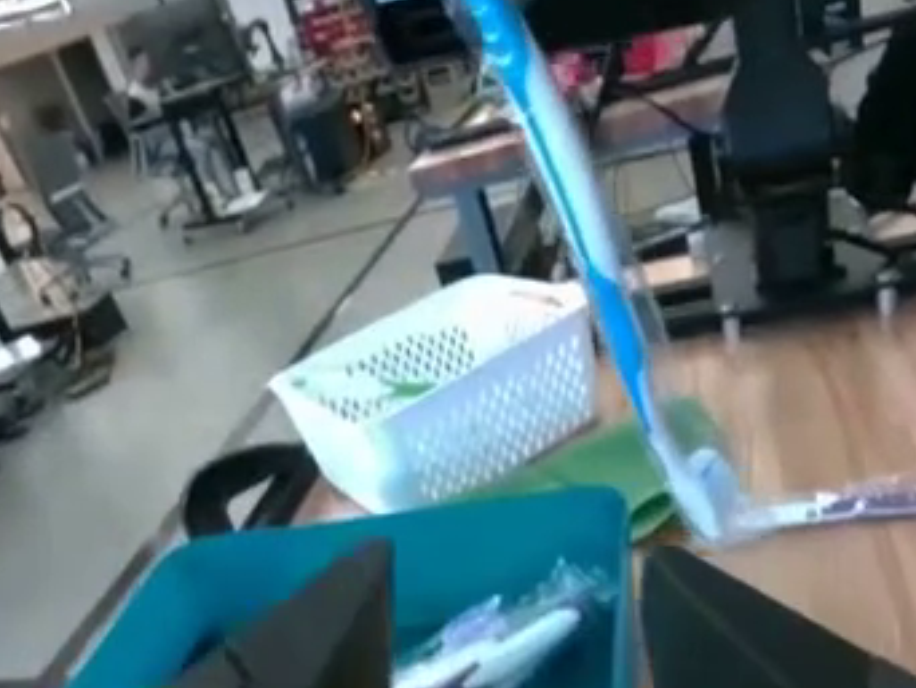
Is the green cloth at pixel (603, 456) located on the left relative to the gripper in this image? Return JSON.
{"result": false}

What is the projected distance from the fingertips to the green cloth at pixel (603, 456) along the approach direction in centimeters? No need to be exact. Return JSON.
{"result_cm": 41}

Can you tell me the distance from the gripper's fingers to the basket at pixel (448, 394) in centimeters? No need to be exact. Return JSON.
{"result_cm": 41}

